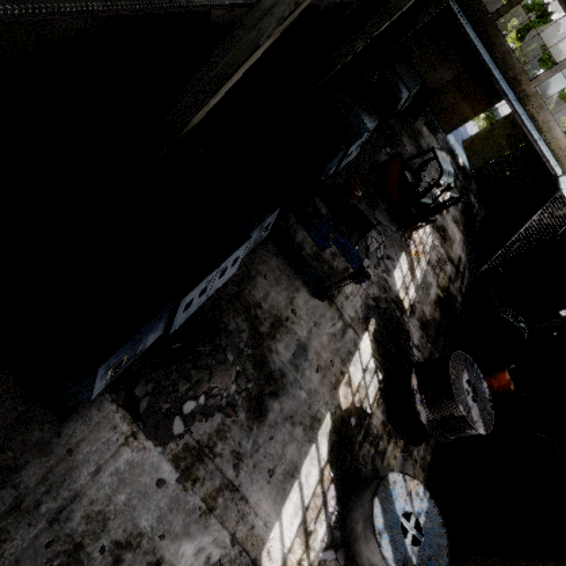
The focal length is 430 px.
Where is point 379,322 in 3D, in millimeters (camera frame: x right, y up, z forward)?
(2856, -1171, 13237)

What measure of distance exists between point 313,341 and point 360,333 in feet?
6.97

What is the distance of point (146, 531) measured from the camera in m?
6.45

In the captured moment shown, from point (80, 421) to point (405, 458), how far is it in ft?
27.7

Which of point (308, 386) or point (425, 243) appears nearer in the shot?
point (308, 386)

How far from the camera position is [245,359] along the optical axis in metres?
9.01

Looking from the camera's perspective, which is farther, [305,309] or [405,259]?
[405,259]

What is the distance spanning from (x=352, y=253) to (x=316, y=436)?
4205 mm

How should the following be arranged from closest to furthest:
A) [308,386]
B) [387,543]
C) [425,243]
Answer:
[387,543], [308,386], [425,243]

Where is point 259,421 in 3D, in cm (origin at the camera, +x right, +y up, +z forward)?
(-49, -272, 867)

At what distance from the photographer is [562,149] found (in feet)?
81.5

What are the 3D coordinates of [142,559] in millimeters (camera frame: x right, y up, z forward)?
(-2023, -3955, 6283)

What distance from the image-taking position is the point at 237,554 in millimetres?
7357

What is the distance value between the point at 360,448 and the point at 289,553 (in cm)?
315

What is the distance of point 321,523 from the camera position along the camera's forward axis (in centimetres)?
887

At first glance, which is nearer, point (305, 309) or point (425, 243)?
point (305, 309)

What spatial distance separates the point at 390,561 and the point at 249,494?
9.64 feet

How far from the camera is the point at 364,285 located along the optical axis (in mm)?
13487

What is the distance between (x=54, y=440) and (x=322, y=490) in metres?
5.53

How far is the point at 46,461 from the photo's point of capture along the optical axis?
5833mm

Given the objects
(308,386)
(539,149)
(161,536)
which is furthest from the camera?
(539,149)

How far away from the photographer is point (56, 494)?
5.78 metres

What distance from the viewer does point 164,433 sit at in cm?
718
